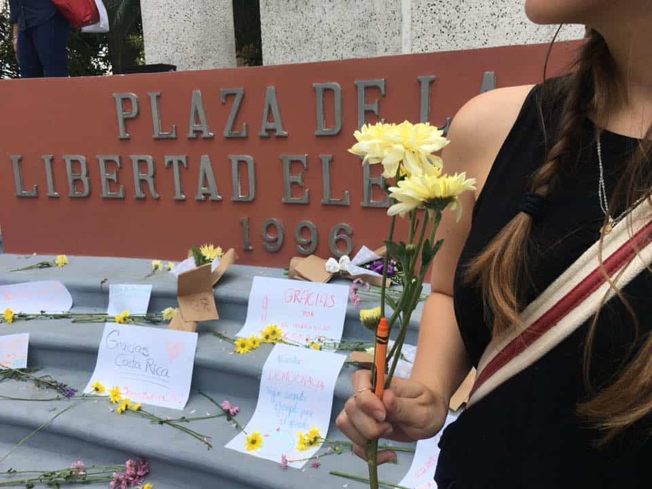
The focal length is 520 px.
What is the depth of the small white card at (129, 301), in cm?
213.5
